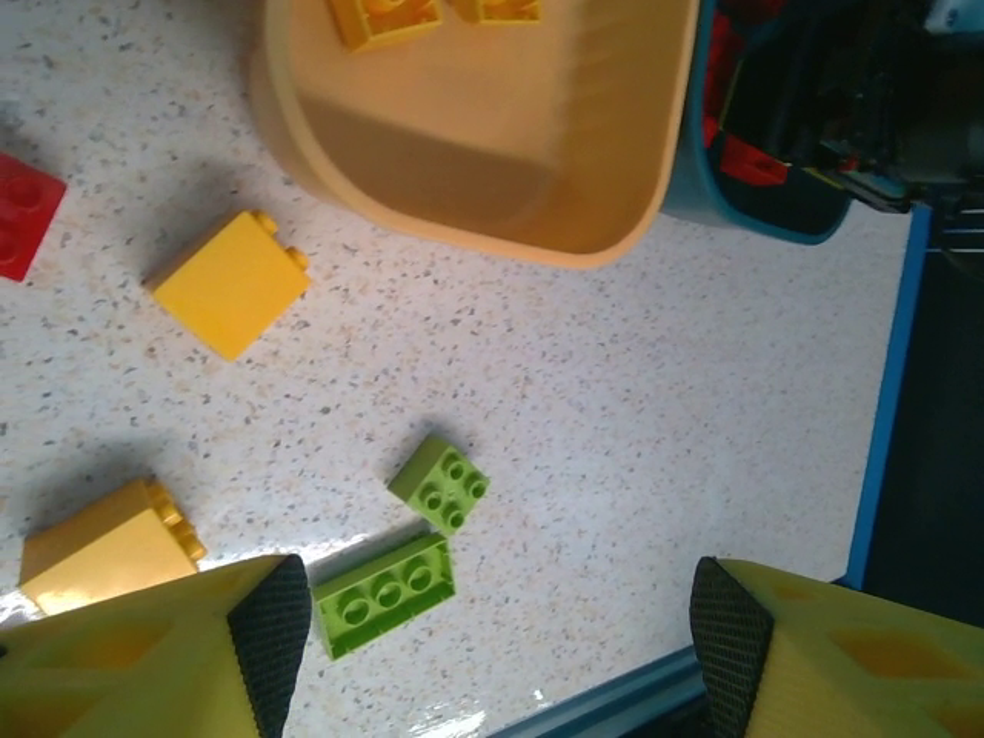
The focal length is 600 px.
**Question:** Which way in the image would the yellow block at (226, 288) need to slide to cover the lime green lego at (438, 483), right or left?
**Answer:** right

**Question:** If this photo were mirrored top-to-bottom, would the lime green lego at (438, 483) appear on the left or right of the yellow block at (226, 288)?
**Answer:** right

